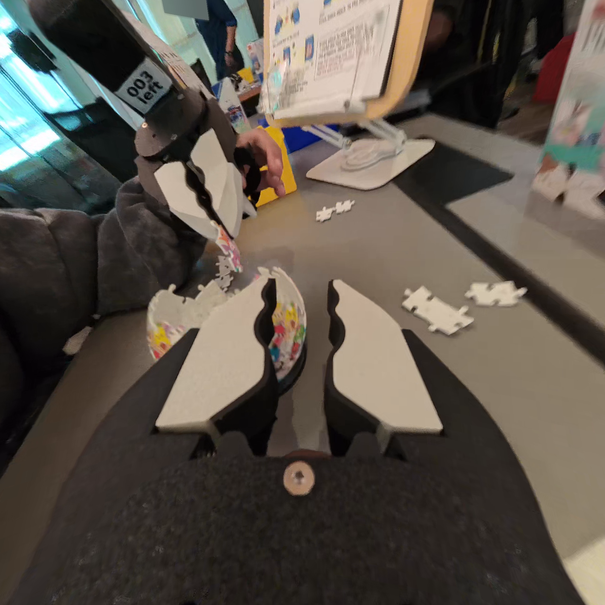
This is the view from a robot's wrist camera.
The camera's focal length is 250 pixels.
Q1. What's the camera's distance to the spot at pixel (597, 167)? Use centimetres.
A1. I'd say 23.2 cm.

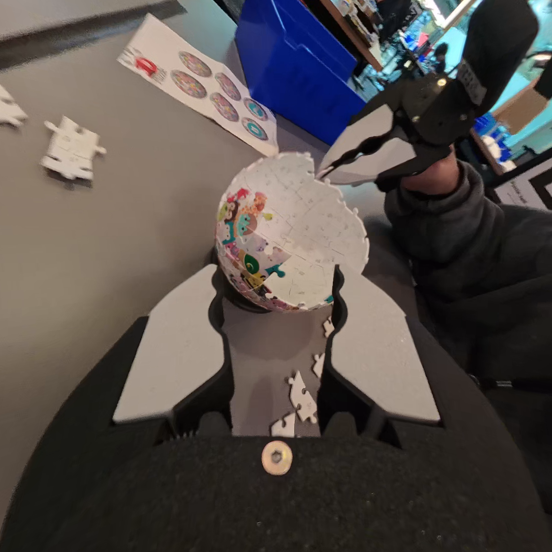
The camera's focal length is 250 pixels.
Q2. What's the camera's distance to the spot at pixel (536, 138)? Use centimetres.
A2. I'd say 361.1 cm.

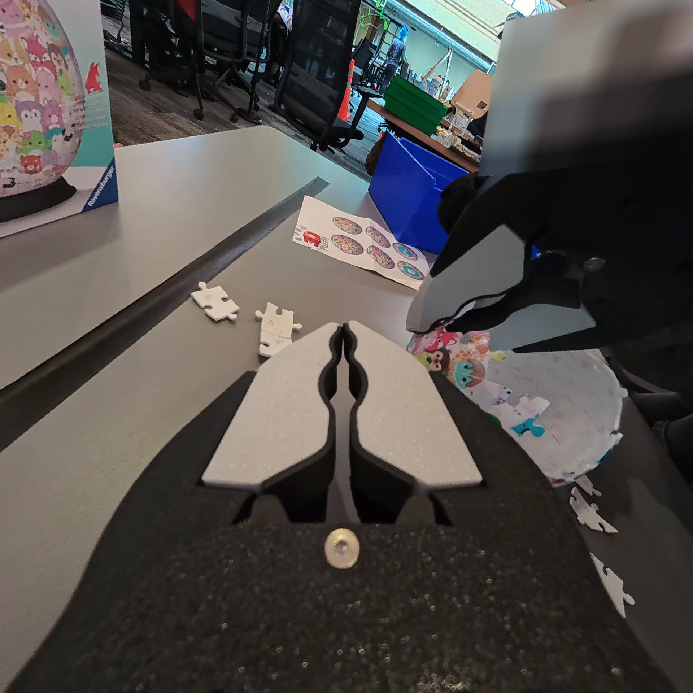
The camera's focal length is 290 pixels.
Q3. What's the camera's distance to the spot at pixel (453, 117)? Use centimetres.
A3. I'd say 234.4 cm.

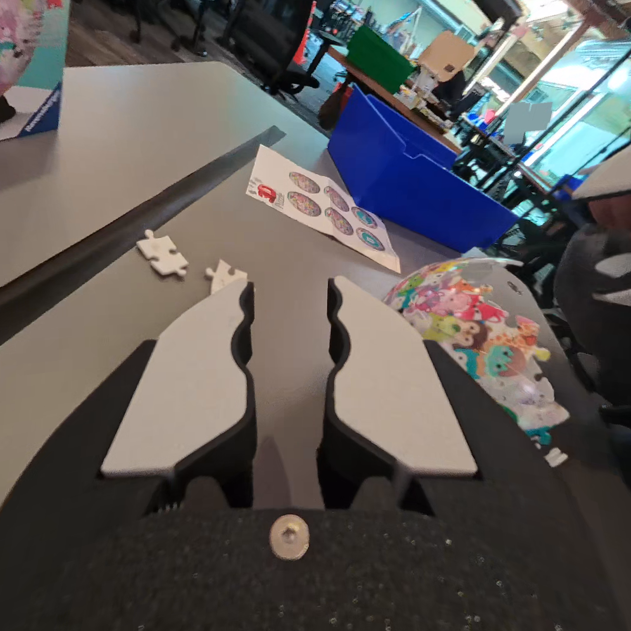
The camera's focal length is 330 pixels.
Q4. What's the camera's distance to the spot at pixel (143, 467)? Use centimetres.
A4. I'd say 6.1 cm.

